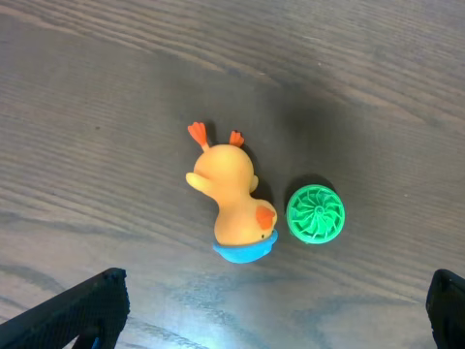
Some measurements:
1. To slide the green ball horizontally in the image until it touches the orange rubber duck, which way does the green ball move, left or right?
Left
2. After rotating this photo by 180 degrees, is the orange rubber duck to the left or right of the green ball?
Right
